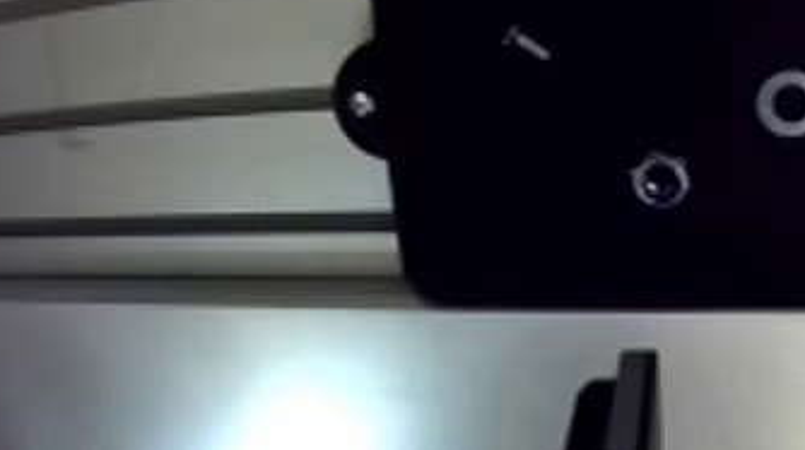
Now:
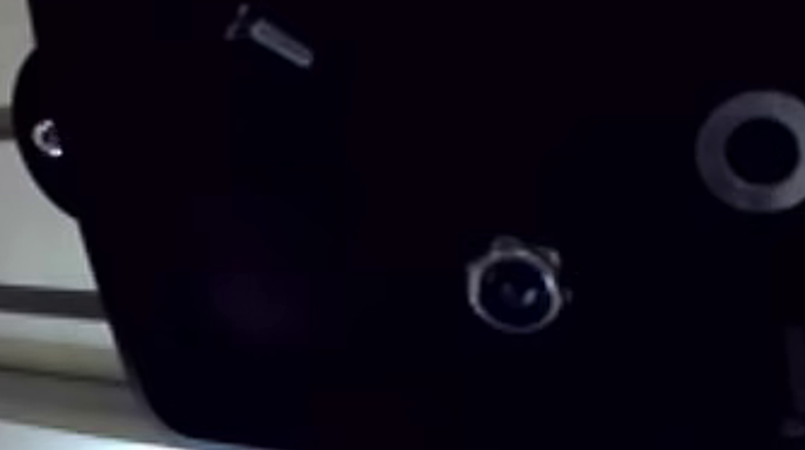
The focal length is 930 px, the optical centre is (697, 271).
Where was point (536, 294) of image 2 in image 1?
[670, 187]
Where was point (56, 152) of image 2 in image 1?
[361, 115]
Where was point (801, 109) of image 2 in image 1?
out of view
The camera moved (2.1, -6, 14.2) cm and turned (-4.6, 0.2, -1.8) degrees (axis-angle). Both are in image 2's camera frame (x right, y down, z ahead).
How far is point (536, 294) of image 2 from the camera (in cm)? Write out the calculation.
Match in image 1: (670, 187)
Lens distortion: small
Corrected for the turn = (670, 187) rotated by (4.6, -0.2, 1.8) degrees = (670, 110)
Shift in y = 110 − 294 = -184 px
Pixels from centre = 110 − 271 = -161 px
Depth = (focal length × move down − pixels from centre × move ahead) ÷ shift = (930 × (-6) − (-161) × 14.2) ÷ (-184) = (-5580 − (-2286.2)) ÷ (-184) = -3293.8 ÷ (-184) = 17.9 cm
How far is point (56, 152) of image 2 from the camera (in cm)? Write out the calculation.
Match in image 1: (361, 115)
Lens distortion: too large to triangulate
Depth ≈ 16.2 cm
